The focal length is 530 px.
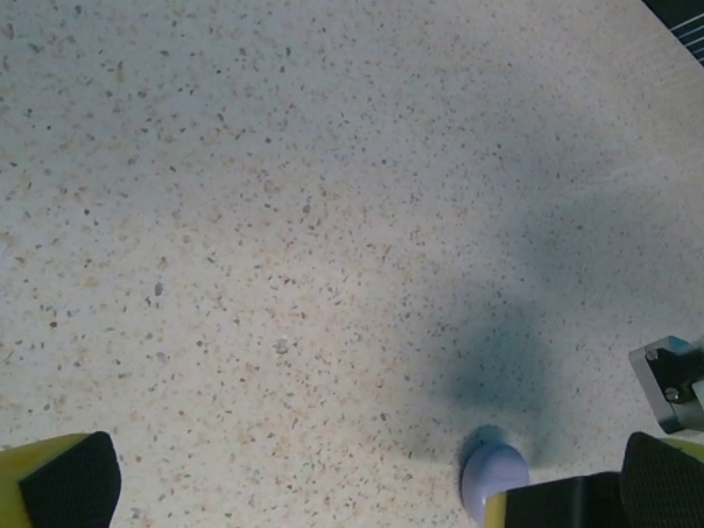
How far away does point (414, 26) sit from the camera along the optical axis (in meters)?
0.34

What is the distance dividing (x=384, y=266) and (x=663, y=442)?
219 mm

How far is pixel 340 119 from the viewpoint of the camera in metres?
0.29

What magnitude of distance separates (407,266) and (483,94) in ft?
0.49

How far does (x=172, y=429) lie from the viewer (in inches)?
8.75

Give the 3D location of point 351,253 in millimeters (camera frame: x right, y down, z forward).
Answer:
(0, -6, 288)

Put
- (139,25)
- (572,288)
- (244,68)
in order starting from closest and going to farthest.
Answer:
(139,25) < (244,68) < (572,288)

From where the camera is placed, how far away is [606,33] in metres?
0.49

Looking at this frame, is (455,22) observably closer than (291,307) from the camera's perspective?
No

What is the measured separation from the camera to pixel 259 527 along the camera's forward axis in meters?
0.24

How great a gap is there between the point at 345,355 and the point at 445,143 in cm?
15.5

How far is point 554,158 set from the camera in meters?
0.42

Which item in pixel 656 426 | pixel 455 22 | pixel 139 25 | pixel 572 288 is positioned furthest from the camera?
pixel 656 426

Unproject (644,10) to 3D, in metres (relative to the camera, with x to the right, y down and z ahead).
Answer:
(0.308, -0.267, 0.550)

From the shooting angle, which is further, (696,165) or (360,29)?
(696,165)

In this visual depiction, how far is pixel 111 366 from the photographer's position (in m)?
0.21

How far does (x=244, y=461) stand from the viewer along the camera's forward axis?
0.24 m

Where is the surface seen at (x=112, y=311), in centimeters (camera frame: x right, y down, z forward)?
(-9.6, 1.9, 21.5)

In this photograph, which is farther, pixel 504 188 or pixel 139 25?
pixel 504 188

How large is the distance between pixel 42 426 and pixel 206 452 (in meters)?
0.07

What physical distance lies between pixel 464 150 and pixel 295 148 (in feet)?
0.43

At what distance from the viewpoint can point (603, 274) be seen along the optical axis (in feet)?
1.44

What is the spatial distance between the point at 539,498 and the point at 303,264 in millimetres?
153
